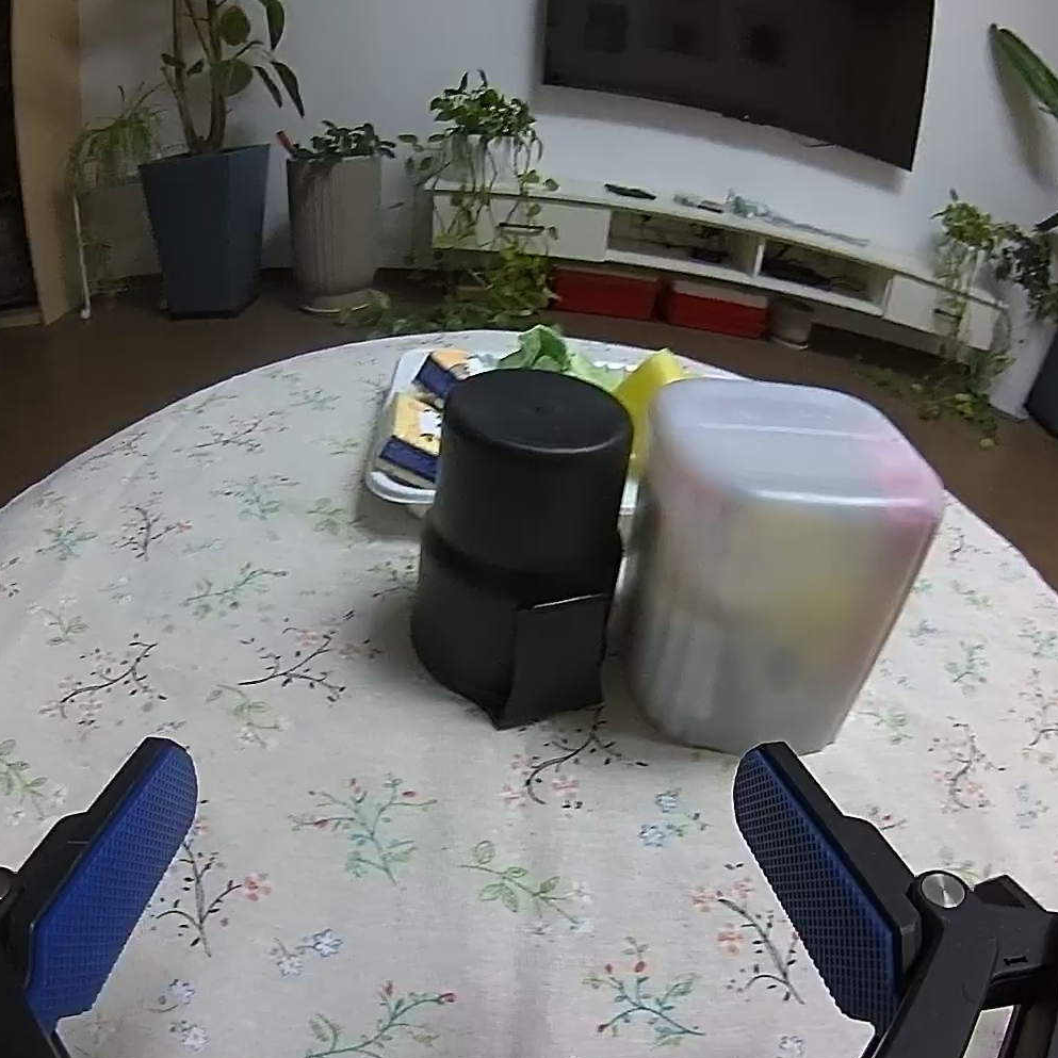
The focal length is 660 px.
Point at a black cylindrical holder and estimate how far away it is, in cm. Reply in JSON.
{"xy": [525, 541], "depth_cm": 21.7}
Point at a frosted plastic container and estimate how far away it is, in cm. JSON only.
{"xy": [770, 563], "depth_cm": 19.0}
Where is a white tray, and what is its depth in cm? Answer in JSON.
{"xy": [386, 488], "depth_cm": 32.1}
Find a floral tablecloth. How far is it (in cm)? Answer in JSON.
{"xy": [359, 840], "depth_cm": 21.1}
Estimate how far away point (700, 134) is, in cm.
168.8
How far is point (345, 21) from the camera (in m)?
1.503
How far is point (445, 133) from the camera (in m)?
1.621
